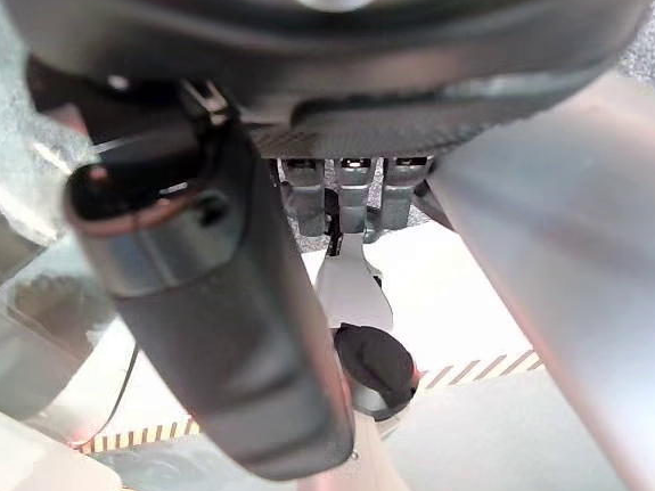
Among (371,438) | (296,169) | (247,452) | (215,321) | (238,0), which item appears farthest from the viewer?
(371,438)

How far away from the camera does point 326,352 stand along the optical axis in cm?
8.5

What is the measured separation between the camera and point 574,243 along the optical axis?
0.104 meters

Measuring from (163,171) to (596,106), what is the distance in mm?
156

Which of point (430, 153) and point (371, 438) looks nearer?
point (430, 153)

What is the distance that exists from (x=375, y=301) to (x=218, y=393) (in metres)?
0.377

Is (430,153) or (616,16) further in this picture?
(430,153)

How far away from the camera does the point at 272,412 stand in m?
0.077

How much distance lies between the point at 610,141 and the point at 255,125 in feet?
0.421

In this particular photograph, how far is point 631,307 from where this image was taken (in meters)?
0.088

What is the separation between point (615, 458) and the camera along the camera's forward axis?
10.2 cm

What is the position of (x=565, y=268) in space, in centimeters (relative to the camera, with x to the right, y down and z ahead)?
(7.1, 0.7, 10.3)

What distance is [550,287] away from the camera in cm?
10.4

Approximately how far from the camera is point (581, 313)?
0.096 meters

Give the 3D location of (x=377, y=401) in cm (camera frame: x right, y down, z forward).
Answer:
(4.3, 13.6, 29.7)

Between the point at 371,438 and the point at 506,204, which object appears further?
the point at 371,438

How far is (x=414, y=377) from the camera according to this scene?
33.2 centimetres

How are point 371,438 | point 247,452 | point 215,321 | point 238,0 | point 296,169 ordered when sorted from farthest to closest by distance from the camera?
point 371,438 > point 296,169 > point 247,452 > point 215,321 > point 238,0

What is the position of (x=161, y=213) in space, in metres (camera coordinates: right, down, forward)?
(-0.024, -0.005, 0.049)

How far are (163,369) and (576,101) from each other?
0.156 metres

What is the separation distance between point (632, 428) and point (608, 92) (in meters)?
0.124

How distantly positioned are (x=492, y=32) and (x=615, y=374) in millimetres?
89

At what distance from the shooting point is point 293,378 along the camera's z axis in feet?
0.239
